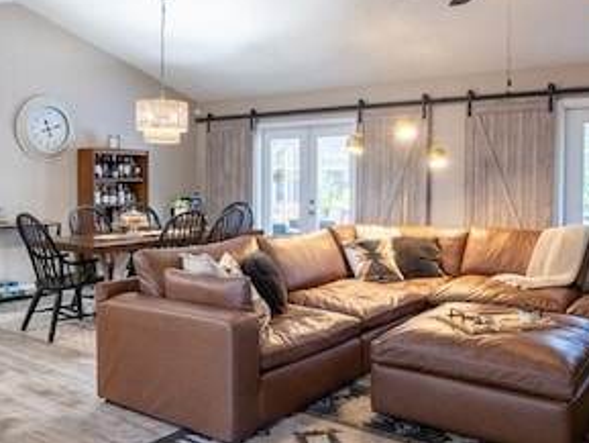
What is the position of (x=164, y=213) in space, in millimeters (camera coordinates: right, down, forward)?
(-1783, -122, 8527)

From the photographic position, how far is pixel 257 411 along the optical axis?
10.8 ft

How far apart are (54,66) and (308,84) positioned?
2.98 meters

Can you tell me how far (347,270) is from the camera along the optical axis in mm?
5516

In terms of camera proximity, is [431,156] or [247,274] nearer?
[247,274]

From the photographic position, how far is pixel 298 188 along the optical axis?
805 centimetres

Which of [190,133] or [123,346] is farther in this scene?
[190,133]

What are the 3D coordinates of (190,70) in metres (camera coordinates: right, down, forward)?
(-1.31, -1.91, 7.79)

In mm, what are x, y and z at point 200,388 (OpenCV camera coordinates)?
(-486, 858, 3271)

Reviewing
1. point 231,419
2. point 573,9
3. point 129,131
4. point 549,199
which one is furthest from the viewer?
point 129,131

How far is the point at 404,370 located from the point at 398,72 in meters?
4.23

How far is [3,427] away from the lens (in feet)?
11.1

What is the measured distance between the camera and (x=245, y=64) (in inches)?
287

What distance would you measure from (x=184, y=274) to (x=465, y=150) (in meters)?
3.97

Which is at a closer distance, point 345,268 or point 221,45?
point 345,268

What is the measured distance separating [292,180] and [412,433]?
5.09 meters

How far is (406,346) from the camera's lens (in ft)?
11.2

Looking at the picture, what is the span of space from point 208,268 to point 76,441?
1.18 metres

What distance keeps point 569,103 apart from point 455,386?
3881mm

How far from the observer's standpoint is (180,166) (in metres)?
8.70

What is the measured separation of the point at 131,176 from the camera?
25.7 feet

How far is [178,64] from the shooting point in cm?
766

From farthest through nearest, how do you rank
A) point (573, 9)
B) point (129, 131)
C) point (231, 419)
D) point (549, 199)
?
1. point (129, 131)
2. point (549, 199)
3. point (573, 9)
4. point (231, 419)
